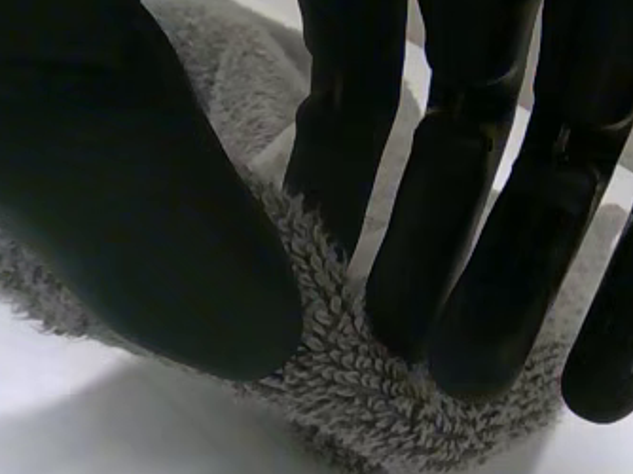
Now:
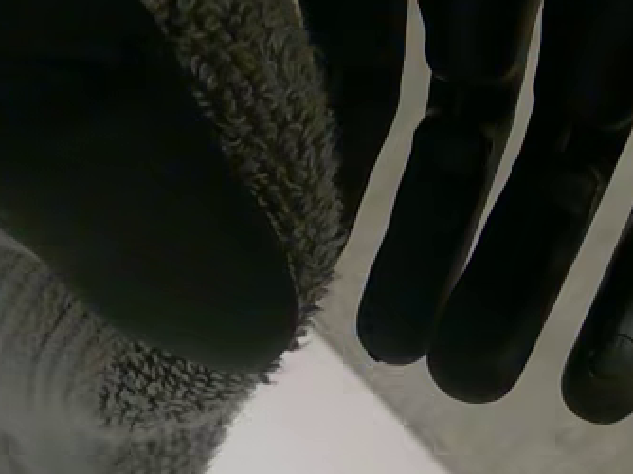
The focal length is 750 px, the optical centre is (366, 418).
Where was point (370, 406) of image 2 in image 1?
out of view
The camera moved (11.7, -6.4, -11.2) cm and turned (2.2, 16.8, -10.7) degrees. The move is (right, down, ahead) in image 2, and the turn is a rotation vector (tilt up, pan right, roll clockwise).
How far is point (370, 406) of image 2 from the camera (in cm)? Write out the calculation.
In image 1: out of view, so can't triangulate
Estimated depth: about 74.1 cm
